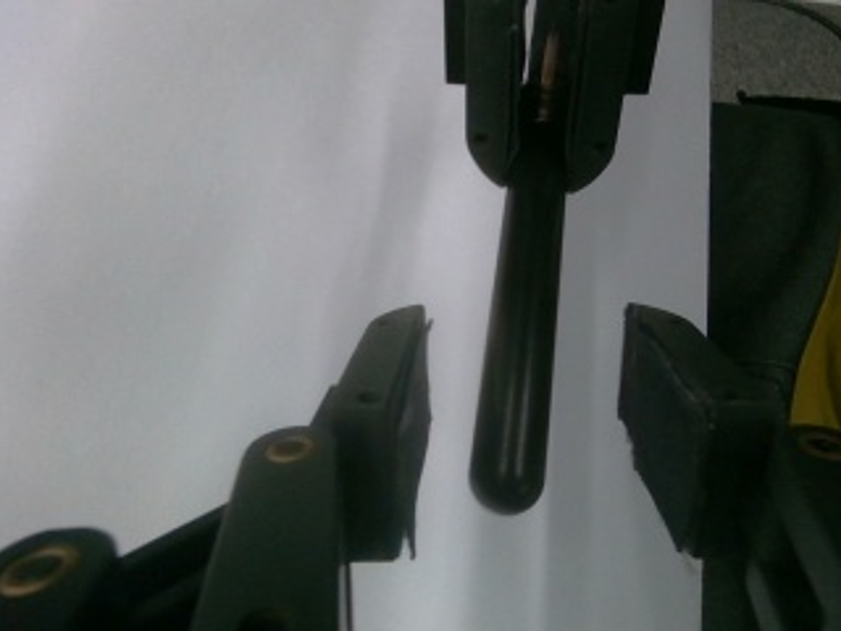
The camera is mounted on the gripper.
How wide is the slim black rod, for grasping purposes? 1.1cm
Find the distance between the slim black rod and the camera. 8.9cm
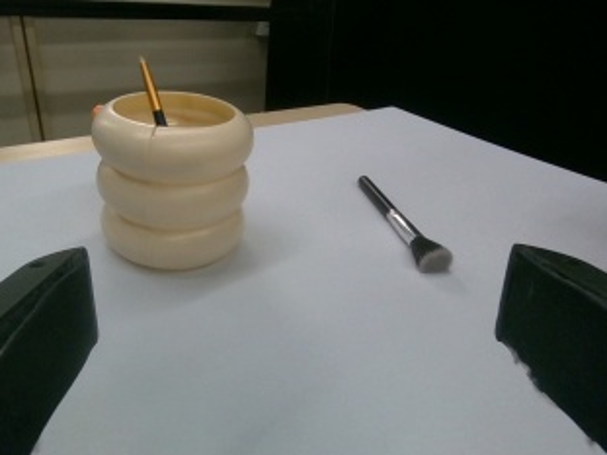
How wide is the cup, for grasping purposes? 9.4cm
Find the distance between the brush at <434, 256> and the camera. 31.4cm
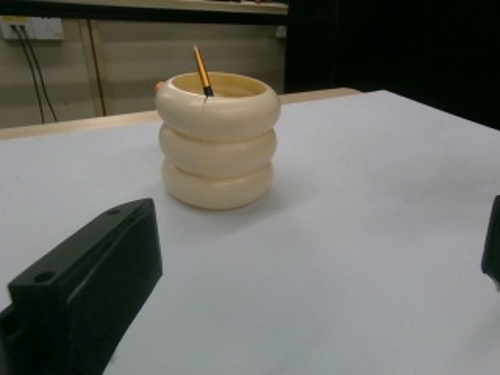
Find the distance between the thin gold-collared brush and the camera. 30.2cm
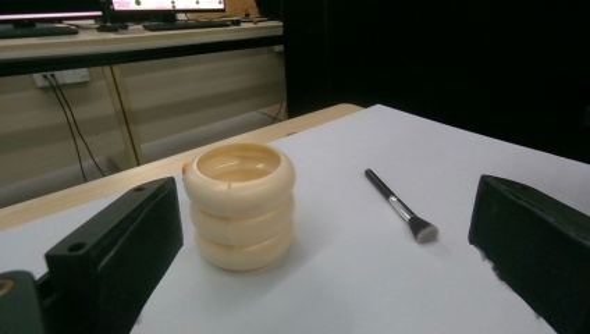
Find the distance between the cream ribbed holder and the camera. 24.7cm
